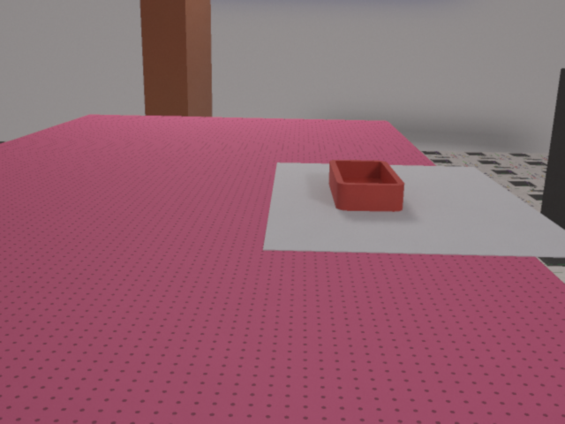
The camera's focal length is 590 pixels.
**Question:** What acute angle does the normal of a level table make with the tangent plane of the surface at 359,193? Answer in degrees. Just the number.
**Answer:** 0

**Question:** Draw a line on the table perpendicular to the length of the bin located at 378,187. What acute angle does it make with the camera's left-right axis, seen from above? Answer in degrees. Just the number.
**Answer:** 0

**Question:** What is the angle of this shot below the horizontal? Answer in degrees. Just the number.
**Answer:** 16

